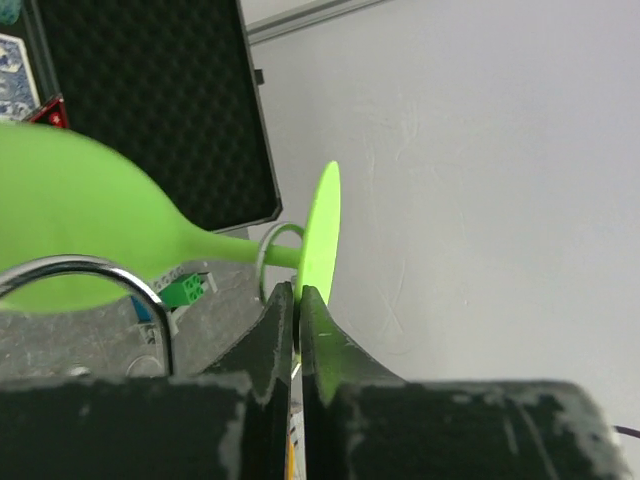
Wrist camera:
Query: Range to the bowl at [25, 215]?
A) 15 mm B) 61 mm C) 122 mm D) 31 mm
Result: C
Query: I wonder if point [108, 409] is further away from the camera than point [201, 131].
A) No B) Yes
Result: A
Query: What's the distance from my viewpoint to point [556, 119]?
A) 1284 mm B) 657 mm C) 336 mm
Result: B
